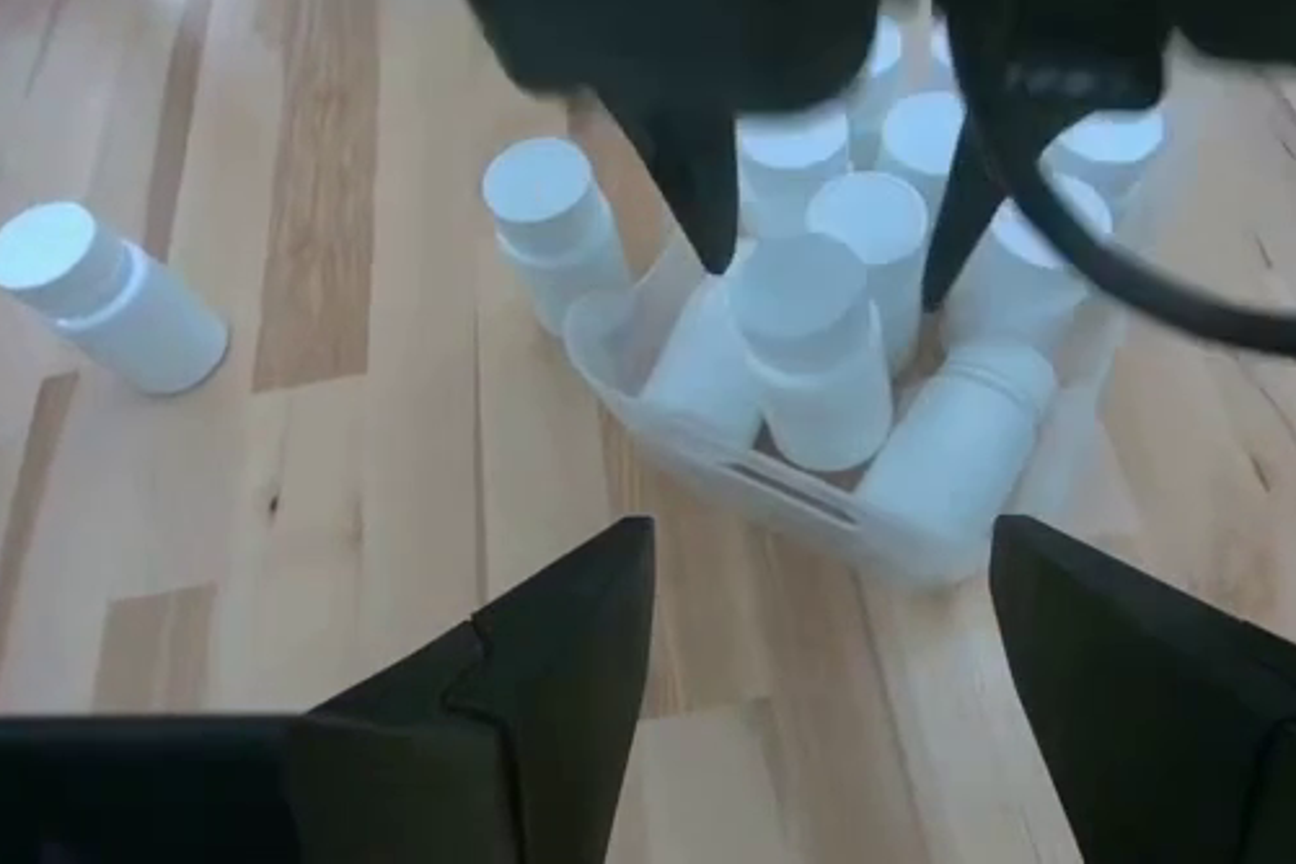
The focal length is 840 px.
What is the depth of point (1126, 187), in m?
0.26
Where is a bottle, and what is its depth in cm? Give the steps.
Location: (107, 296)
Endpoints: (75, 342), (143, 251)
Apparent size = sqrt((143 - 75)**2 + (342 - 251)**2) = 114 px
True size ~ 3.8 cm
Depth = focal length * true size / apparent size = 840 * 3.8 / 114 = 28.0 cm
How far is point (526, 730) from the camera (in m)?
0.06
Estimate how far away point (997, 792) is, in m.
0.24
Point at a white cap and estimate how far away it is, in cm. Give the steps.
Location: (55, 259)
Endpoints: (10, 221), (106, 304)
Apparent size = sqrt((106 - 10)**2 + (304 - 221)**2) = 127 px
True size ~ 4.0 cm
Depth = focal length * true size / apparent size = 840 * 4.0 / 127 = 26.5 cm
